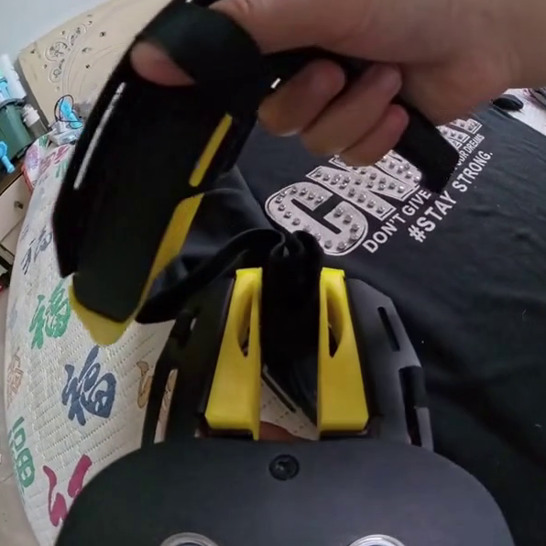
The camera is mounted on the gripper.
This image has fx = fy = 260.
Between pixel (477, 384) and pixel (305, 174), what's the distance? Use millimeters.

277

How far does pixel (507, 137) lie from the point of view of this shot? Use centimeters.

26.9

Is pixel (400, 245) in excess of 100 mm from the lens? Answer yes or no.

yes

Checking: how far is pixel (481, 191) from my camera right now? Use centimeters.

22.8

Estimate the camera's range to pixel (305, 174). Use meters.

0.295

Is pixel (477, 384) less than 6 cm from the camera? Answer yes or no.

no

